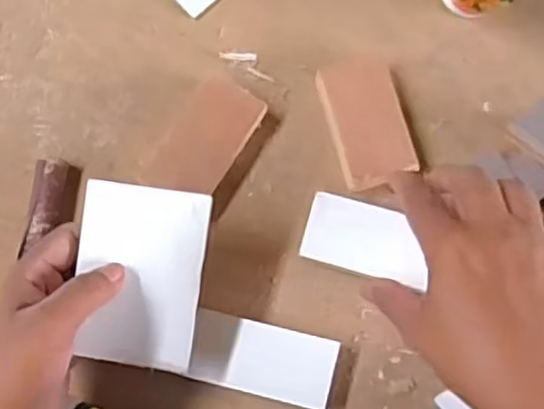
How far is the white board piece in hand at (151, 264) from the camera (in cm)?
39.9
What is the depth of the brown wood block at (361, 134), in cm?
45.2
